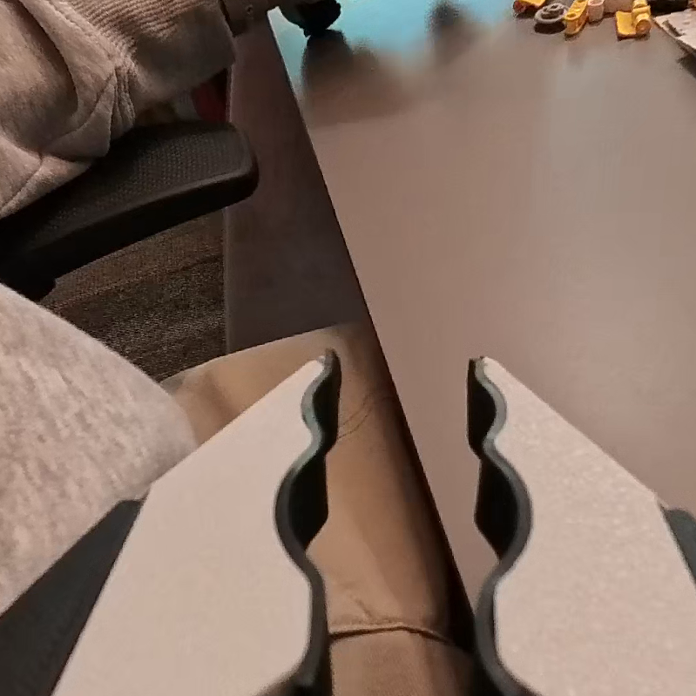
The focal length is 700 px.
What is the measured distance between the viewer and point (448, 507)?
193 mm

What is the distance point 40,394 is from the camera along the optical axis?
0.714ft

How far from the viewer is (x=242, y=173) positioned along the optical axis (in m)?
0.356

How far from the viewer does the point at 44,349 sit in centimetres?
23.2

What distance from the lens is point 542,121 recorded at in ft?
1.053

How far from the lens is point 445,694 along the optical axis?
0.163m

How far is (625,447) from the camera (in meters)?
0.192

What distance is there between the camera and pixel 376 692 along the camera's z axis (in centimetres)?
16.8
